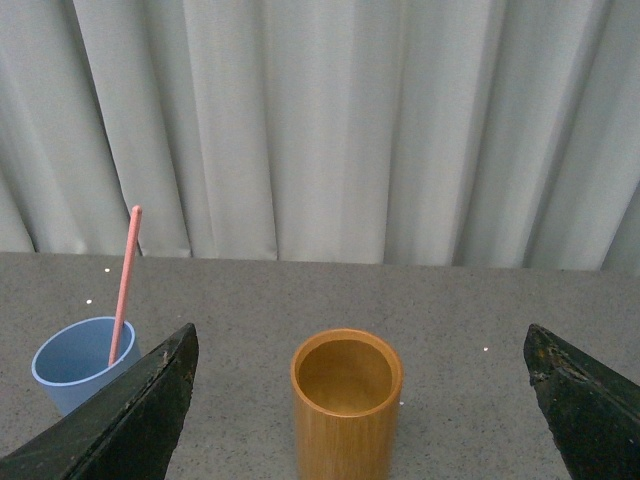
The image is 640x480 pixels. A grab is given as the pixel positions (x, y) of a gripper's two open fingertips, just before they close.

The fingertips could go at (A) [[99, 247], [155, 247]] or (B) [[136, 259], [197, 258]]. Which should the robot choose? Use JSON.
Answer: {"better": "A", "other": "misses"}

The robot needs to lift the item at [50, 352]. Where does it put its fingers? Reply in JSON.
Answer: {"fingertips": [[121, 367], [143, 376]]}

